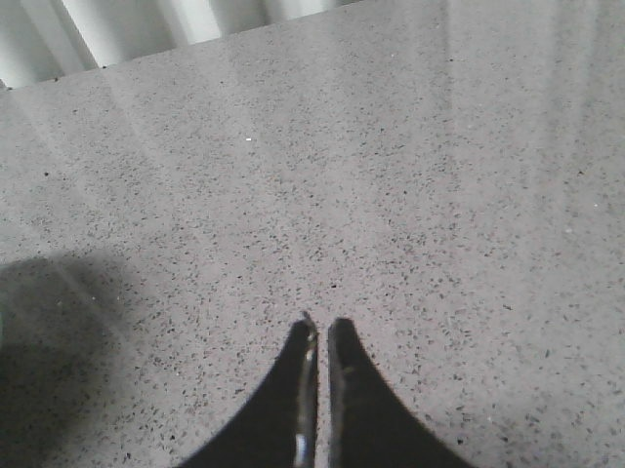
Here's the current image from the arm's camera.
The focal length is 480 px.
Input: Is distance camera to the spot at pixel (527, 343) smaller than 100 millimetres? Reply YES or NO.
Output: NO.
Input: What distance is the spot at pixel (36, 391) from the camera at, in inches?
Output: Approximately 10.3 inches.
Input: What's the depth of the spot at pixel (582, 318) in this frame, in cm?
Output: Approximately 22.5 centimetres.
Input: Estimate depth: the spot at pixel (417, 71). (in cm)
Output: Approximately 43.1 centimetres.
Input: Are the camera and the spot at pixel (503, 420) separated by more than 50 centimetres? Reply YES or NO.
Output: NO.
